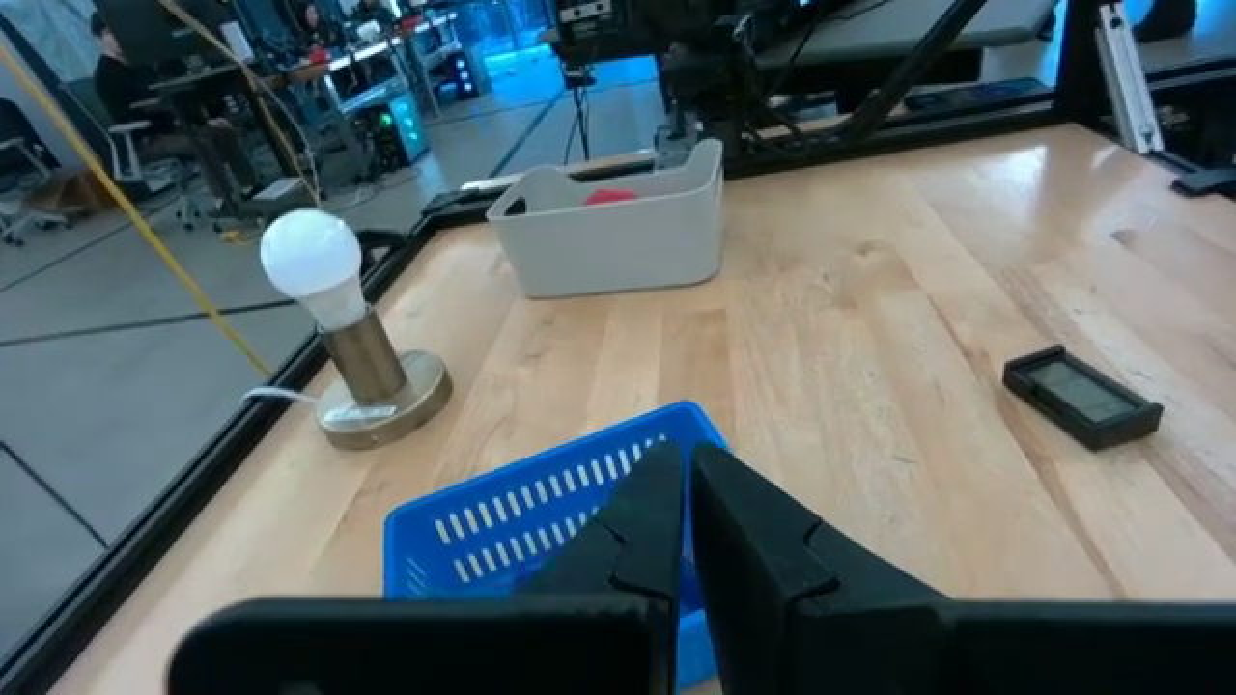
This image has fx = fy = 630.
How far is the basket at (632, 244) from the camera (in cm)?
52.5
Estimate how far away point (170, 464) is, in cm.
197.7
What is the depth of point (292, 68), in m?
3.970
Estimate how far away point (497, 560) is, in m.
0.307
